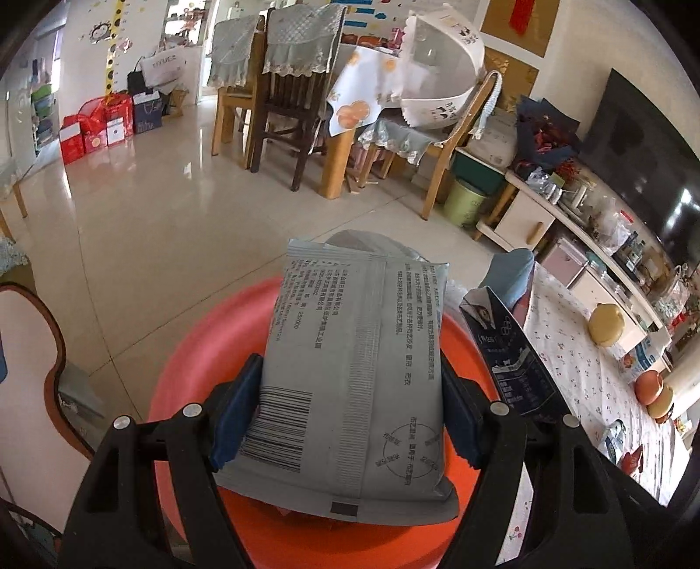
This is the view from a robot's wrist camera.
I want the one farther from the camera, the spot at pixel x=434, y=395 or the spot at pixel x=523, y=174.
The spot at pixel x=523, y=174.

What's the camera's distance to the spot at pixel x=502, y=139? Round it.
113 centimetres.

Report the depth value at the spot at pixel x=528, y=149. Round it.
101 centimetres.

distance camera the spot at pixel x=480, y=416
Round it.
7 centimetres.

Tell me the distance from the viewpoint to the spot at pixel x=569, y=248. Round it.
101 centimetres.

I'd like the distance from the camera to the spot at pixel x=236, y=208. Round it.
111 centimetres.

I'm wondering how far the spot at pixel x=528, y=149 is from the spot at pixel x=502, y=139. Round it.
17 centimetres.

